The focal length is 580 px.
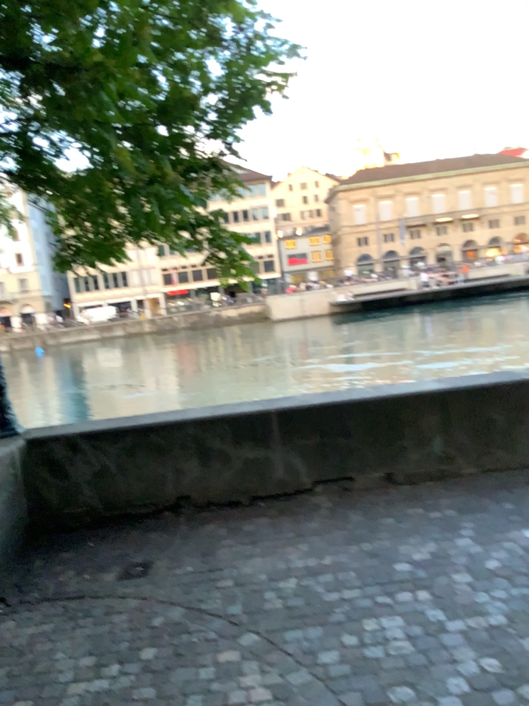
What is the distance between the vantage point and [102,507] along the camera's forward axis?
455 cm

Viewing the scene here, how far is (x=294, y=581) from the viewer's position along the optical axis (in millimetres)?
3193

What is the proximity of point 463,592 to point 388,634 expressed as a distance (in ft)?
1.61

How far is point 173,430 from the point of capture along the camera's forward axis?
14.6ft

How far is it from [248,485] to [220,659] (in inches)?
75.6

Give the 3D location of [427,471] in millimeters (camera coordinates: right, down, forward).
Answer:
(1241, 956, 4410)

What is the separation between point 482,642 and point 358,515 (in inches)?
63.2

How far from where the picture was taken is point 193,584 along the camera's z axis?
3.35m

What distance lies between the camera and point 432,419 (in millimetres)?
4363

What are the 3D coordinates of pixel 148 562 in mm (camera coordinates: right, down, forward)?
(-740, 1403, 3760)

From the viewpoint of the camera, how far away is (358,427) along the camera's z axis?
4.39 meters

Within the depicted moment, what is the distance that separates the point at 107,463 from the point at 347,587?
2214 millimetres

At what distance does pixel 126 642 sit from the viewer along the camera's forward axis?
2.84 metres

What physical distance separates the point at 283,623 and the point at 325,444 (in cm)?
176

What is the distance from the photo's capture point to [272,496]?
4488 mm

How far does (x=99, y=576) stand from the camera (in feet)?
12.1

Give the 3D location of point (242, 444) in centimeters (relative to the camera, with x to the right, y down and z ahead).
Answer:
(-16, 75, 444)
